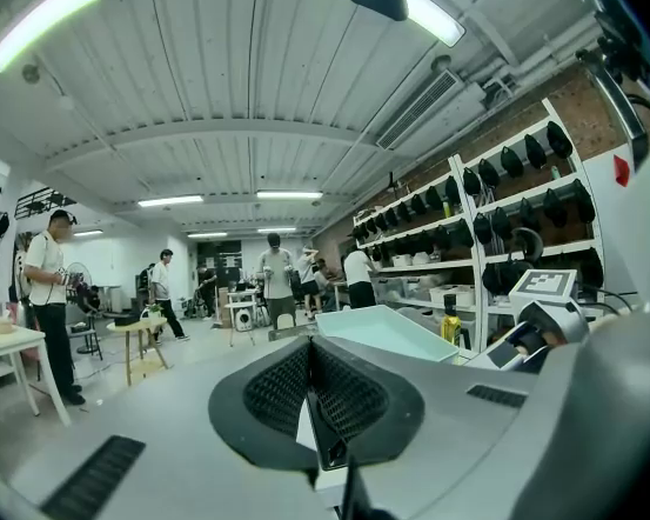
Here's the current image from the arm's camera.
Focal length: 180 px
distance camera the spot at pixel x=276, y=133
1) 0.73 m
2) 1.76 m
3) 1.13 m
2
Based on this photo, what's the distance between the spot at pixel x=408, y=227 and the spot at pixel x=276, y=133?
1) 2.20 m
2) 4.11 m
1
How big is the depth gap between the spot at pixel x=323, y=225 and the spot at pixel x=408, y=227?
1) 0.65 m
2) 1.36 m
3) 2.84 m
4) 5.95 m
3
Estimate depth: the spot at pixel x=267, y=181.
1) 5.59 m
2) 3.23 m
2
which is deeper the spot at pixel x=256, y=213 or the spot at pixel x=246, y=184
1) the spot at pixel x=246, y=184
2) the spot at pixel x=256, y=213
2
Distance from the spot at pixel x=356, y=191 to the spot at pixel x=267, y=181?
1) 3.92 m
2) 1.26 m
3) 2.22 m
3
So how far away from us is the spot at pixel x=356, y=191 in this picture?
1) 8.55 m
2) 6.04 m
3) 4.27 m
3
